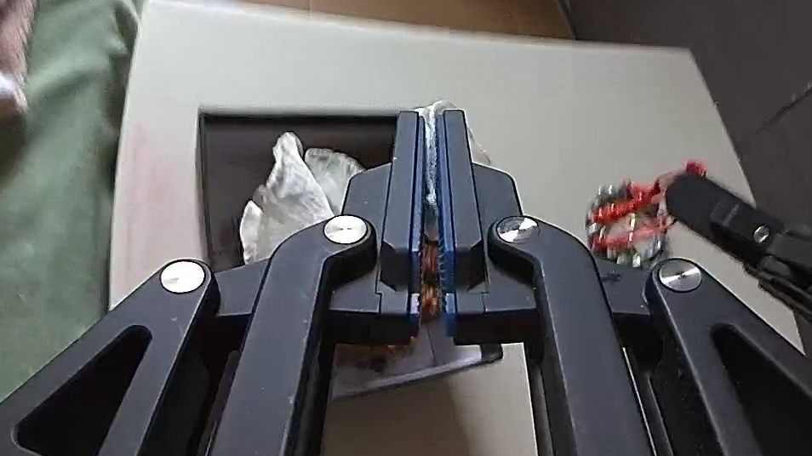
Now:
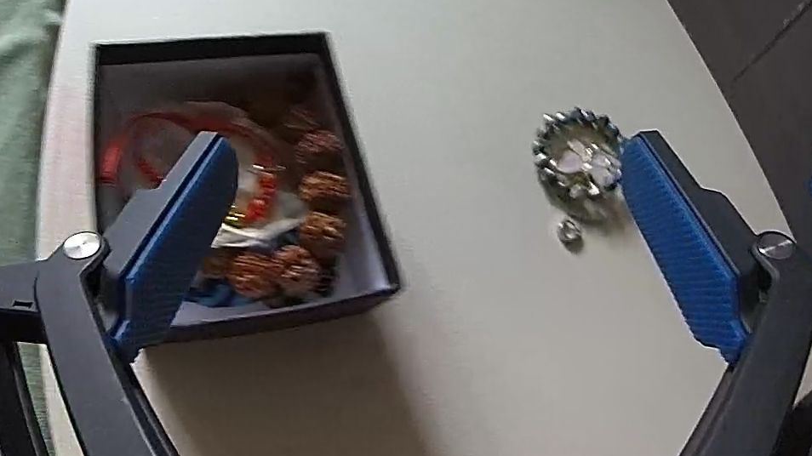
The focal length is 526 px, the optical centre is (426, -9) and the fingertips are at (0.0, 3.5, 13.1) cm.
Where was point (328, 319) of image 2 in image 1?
[410, 389]
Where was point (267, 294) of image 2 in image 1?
[367, 368]
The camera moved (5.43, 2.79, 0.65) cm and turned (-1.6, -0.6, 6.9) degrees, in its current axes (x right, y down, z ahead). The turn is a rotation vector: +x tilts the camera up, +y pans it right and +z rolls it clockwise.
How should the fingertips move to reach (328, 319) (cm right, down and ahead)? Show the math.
Match in image 1: (410, 389)
Lens distortion: too large to triangulate
Depth: about 18.4 cm
Right of the camera: about -4.0 cm
Down from the camera: about 13.6 cm
From the fingertips = (right, down, depth) - fingertips = (-4.0, 13.6, 18.4) - (0.0, 3.5, 13.1) = (-4.0, 10.1, 5.3) cm
Would the fingertips close on that exact spot? no
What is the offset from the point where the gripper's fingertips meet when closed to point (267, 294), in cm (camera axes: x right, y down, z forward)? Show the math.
Match in image 1: (367, 368)
Lens distortion: too large to triangulate
Depth: about 16.9 cm
Right of the camera: about -6.0 cm
Down from the camera: about 11.5 cm
From the fingertips = (right, down, depth) - fingertips = (-6.0, 11.5, 16.9) - (0.0, 3.5, 13.1) = (-6.0, 8.0, 3.8) cm
Would the fingertips close on that exact spot? no
